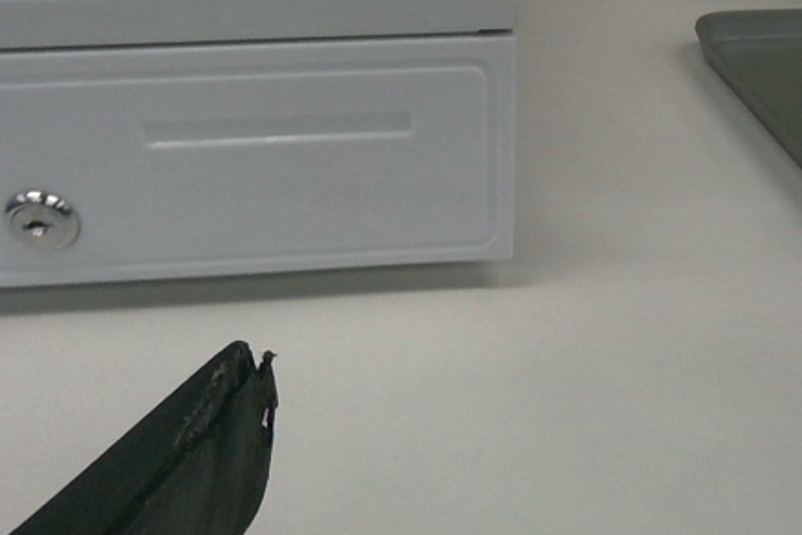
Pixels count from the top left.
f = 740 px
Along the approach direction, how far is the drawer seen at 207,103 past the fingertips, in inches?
4.9 in
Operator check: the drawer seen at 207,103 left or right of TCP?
Left
